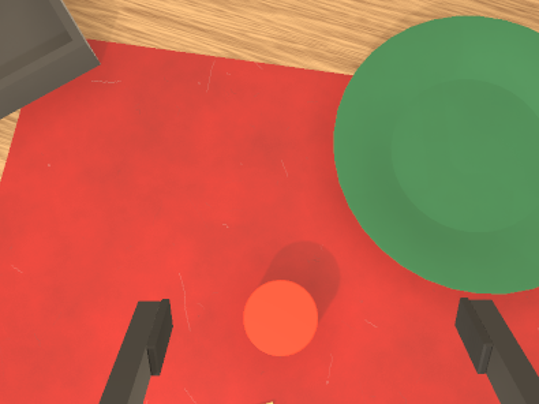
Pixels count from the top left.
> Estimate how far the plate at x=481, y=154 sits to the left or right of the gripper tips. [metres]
right 0.153 metres
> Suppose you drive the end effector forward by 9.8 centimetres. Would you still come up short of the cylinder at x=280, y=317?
yep
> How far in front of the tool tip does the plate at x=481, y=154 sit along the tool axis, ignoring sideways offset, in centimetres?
approximately 27.0 centimetres
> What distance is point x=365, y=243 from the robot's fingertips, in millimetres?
approximately 263 millimetres
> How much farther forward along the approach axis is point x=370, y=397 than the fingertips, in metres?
approximately 0.155 metres
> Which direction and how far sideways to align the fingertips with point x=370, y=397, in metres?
right 0.057 metres
